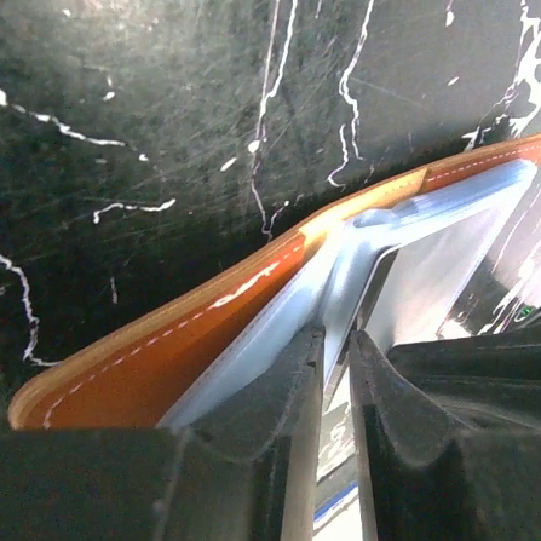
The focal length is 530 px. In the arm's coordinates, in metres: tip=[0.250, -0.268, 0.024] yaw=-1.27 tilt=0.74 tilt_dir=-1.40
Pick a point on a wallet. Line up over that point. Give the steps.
Wallet: pixel (114, 387)
Where the gripper would land: (333, 337)
Offset right in the picture ≈ -0.051 m
Offset up in the picture ≈ 0.040 m, after correcting for the viewing angle (in raw pixels, the point is below the landing spot)
Picture right, in the arm's axes = (cos(yaw), sin(yaw)) = (cos(-1.27), sin(-1.27)) = (0.296, -0.955)
Picture up, in the arm's axes = (-sin(yaw), cos(yaw)) = (0.955, 0.296)
Move = offset right × picture right + offset up × picture up = -0.051 × (0.296, -0.955) + 0.040 × (0.955, 0.296) = (0.023, 0.061) m
Goal = tip + move = (0.250, -0.268) + (0.023, 0.061) = (0.273, -0.207) m
Distance to move = √(0.023² + 0.061²) = 0.065 m
Lined up to begin with (within 0.02 m)? 0.065 ≥ 0.02, so no
